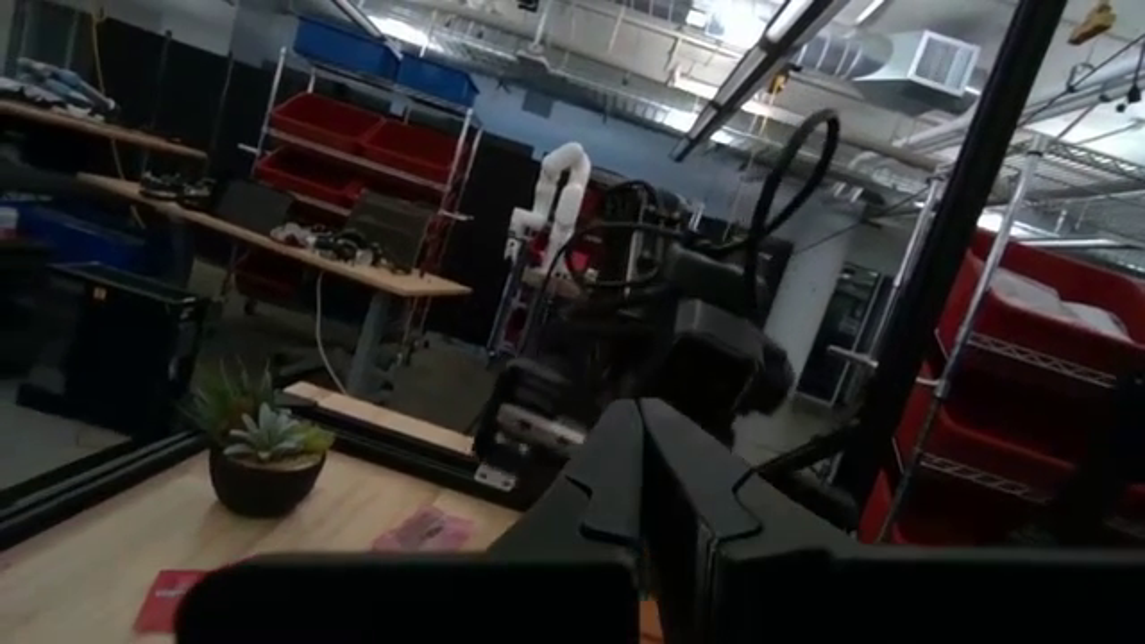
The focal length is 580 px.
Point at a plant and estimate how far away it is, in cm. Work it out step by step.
Pixel: (276, 439)
Edge pixels: (240, 429), (330, 444)
Apparent size = sqrt((330 - 240)^2 + (444 - 429)^2) = 91 px
Real size: about 8.2 cm
Distance = focal length * real size / apparent size = 580 * 8.2 / 91 = 52.3 cm
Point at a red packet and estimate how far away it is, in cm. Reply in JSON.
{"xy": [161, 605], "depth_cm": 40.9}
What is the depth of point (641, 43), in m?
4.076
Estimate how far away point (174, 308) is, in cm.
203.3
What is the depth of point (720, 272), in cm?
34.0
